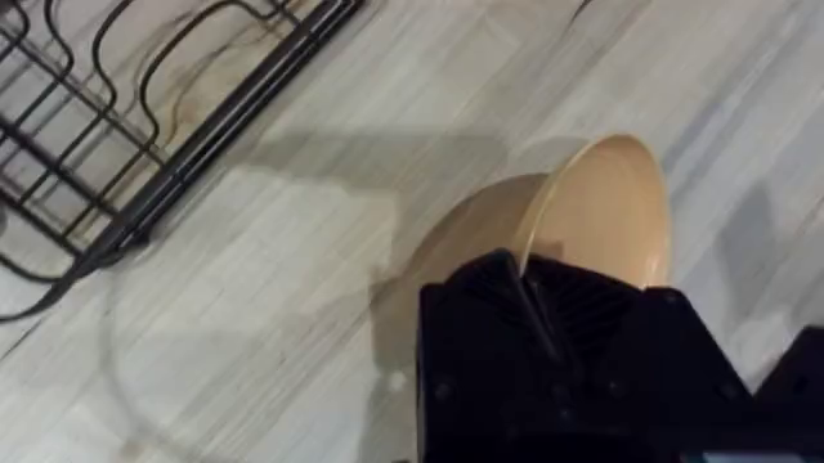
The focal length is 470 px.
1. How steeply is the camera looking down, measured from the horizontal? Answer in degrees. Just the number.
80
